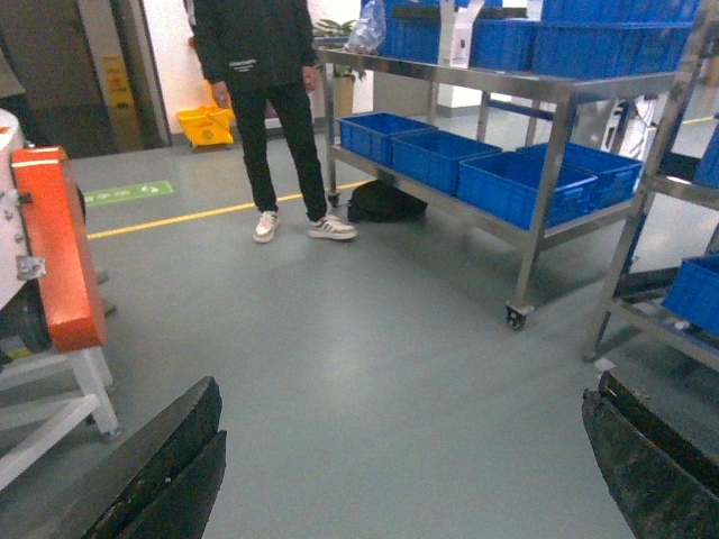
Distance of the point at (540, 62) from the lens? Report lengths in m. 1.68 m.
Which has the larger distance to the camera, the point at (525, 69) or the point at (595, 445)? The point at (525, 69).
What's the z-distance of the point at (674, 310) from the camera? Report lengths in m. 1.42 m.
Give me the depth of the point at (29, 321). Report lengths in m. 0.92 m.
